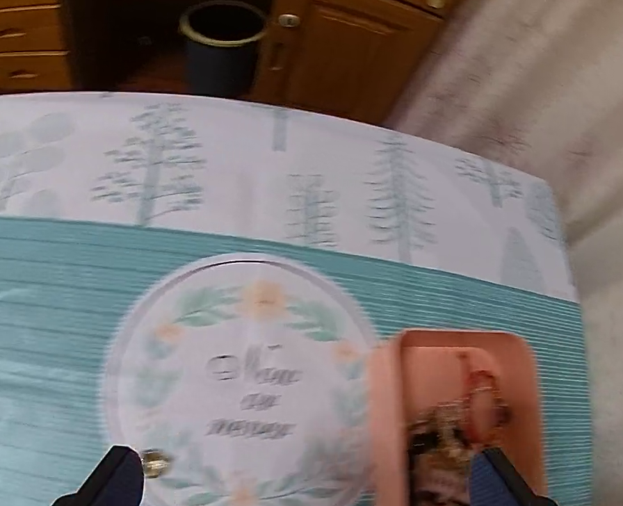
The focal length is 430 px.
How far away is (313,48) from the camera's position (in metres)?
0.90

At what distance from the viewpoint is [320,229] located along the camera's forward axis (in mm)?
338

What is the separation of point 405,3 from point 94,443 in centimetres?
90.7

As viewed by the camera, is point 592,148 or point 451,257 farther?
point 592,148

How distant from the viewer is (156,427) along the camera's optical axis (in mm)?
245

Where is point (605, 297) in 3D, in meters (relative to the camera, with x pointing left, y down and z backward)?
(-0.303, 0.030, -0.364)

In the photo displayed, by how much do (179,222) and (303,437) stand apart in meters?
0.18

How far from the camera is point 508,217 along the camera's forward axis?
16.05 inches

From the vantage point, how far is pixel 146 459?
0.23 meters

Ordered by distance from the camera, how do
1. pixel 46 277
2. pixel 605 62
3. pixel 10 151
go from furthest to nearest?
pixel 605 62 → pixel 10 151 → pixel 46 277

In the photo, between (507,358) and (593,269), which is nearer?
(507,358)

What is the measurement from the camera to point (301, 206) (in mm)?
343

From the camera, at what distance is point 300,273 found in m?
0.32

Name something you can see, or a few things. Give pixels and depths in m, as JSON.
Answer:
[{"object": "dark bin", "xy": [224, 39], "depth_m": 1.078}, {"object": "tray", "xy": [391, 456], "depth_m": 0.243}]

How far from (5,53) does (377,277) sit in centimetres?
117.7

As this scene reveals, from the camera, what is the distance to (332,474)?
261 mm

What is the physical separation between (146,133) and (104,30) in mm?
981

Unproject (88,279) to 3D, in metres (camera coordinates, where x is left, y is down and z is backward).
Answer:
(0.157, 0.013, -0.275)
